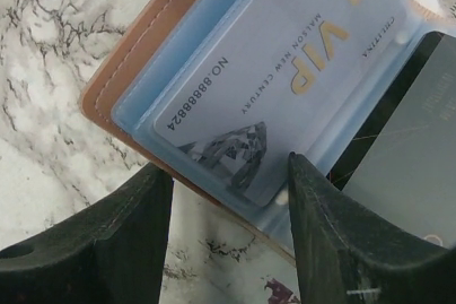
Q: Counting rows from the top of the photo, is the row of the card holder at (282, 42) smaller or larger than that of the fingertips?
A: The row number is smaller for the card holder at (282, 42).
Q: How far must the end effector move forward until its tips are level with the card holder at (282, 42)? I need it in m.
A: 0.016 m or so.
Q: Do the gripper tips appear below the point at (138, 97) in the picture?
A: Yes.
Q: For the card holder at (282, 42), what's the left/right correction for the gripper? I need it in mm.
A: Just about 16 mm right.
